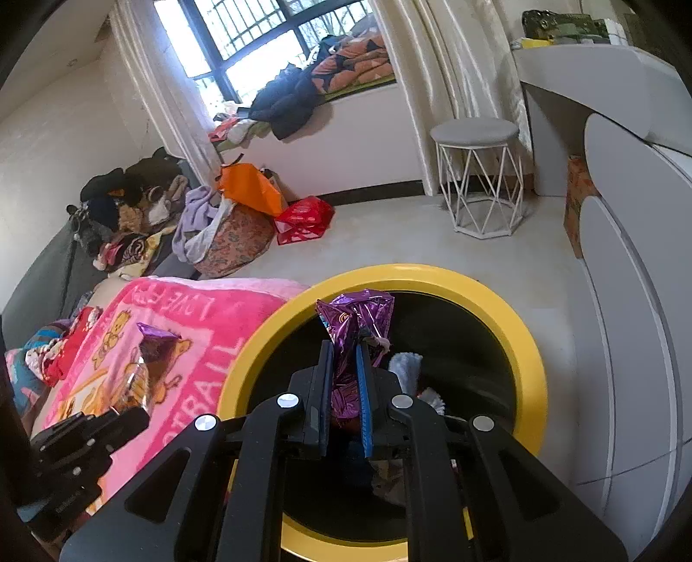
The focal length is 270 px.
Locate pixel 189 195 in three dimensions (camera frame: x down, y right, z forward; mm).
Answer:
(-547, -953, 1364)

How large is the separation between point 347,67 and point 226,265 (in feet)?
4.19

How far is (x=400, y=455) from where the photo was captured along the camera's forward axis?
0.07m

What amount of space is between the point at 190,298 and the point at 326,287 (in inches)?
11.85

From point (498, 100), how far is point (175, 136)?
192.3 cm

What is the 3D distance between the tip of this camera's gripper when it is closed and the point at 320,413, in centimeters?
5.3

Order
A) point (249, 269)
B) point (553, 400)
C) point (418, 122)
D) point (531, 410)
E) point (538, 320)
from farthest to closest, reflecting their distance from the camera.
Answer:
point (249, 269), point (418, 122), point (538, 320), point (553, 400), point (531, 410)

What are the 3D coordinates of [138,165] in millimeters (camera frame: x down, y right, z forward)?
(-895, -1558, 1399)

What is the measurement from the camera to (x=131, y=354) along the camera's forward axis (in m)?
0.39

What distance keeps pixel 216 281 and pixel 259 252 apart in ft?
3.83

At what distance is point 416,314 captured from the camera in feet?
0.87

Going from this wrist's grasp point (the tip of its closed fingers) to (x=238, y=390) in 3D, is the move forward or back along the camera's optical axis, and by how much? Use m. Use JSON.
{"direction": "forward", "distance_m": 0.093}

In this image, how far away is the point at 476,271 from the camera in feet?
2.91

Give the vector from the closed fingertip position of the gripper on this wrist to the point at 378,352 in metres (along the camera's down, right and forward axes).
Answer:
(-0.001, 0.016, 0.004)

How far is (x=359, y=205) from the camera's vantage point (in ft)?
5.12

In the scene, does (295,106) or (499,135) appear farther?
(295,106)

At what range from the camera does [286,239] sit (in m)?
1.54

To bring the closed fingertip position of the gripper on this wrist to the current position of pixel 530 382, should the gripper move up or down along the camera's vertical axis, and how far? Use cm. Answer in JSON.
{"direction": "down", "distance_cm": 3.0}

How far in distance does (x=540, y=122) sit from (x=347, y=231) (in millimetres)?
1138

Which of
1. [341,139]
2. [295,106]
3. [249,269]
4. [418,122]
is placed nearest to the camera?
[418,122]

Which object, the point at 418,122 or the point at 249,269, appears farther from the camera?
the point at 249,269

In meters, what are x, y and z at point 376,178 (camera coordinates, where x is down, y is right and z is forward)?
(-0.594, 0.181, 1.407)

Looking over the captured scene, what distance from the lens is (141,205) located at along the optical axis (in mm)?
1313

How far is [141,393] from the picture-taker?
0.12 m

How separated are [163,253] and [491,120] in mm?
1968

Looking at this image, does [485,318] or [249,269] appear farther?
[249,269]

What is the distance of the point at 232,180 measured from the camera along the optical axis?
134.6cm
